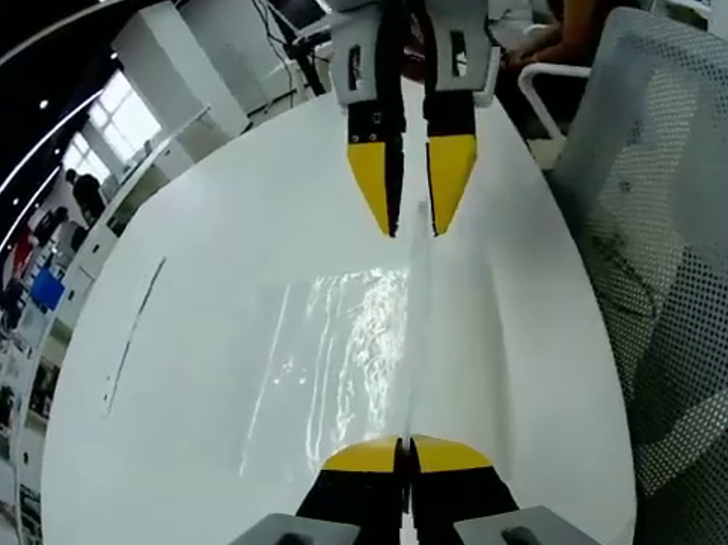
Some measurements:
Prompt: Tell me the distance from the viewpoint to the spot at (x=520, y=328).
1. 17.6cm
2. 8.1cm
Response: 1

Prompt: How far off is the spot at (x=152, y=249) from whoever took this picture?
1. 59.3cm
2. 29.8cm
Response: 1

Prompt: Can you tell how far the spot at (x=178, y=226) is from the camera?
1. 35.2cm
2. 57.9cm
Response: 2

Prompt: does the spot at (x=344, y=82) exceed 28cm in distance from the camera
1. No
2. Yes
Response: 1

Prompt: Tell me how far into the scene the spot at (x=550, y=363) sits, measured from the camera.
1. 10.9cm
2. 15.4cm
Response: 2

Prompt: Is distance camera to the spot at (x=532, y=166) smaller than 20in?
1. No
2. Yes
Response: 2

